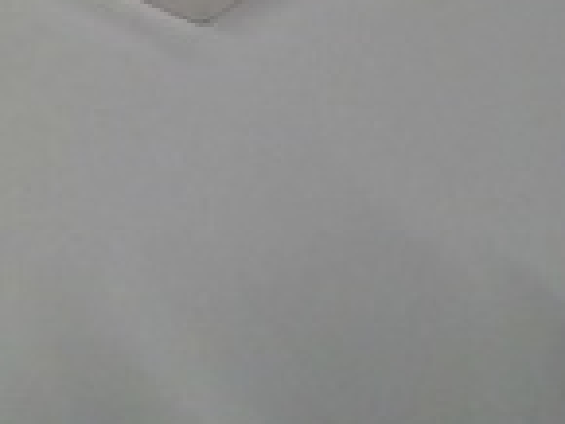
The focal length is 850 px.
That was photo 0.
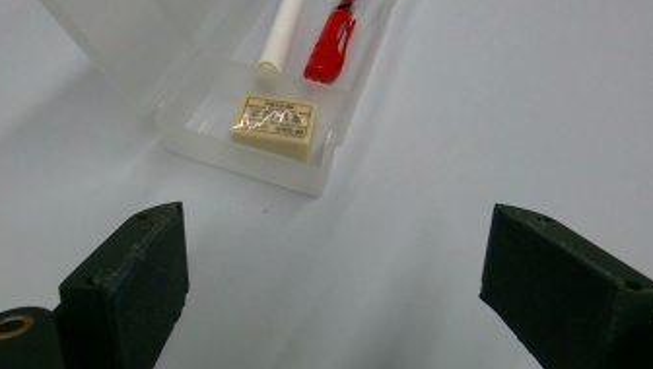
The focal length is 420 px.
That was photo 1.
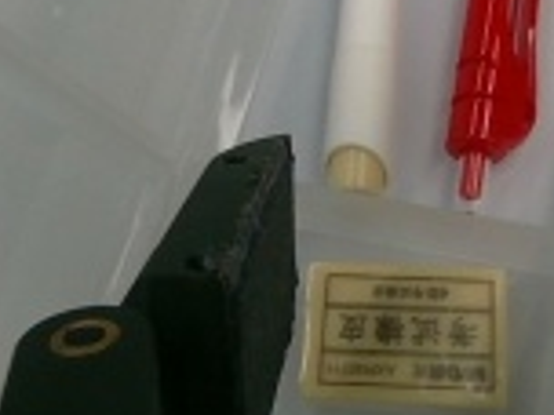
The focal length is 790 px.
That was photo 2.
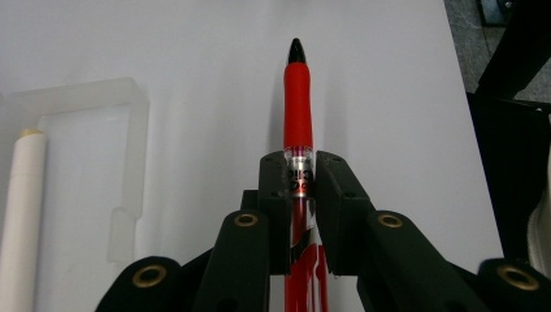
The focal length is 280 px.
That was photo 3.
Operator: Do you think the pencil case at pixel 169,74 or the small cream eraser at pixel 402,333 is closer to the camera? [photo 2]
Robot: The small cream eraser.
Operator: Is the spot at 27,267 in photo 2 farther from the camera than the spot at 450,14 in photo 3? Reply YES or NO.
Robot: NO.
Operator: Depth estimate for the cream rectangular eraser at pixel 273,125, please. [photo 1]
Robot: 17.5 cm.
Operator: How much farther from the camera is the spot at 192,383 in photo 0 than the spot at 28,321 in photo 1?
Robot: 8.9 cm.
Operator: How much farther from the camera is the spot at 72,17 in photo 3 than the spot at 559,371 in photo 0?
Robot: 6.4 cm.
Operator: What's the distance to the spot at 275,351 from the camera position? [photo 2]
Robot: 8.8 cm.
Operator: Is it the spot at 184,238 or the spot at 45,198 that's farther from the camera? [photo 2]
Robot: The spot at 45,198.
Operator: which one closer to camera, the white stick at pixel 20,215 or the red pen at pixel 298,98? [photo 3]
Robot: The red pen.
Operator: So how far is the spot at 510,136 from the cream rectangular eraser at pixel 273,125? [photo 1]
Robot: 10.7 cm.
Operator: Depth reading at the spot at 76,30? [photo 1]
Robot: 13.3 cm.
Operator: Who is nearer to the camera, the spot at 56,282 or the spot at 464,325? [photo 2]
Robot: The spot at 464,325.
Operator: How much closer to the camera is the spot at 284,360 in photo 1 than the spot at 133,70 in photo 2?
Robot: 3.6 cm.
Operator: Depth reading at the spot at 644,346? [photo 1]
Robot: 6.9 cm.
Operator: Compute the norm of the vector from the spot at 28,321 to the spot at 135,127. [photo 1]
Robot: 14.0 cm.
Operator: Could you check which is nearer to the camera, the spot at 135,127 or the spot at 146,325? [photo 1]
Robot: The spot at 146,325.
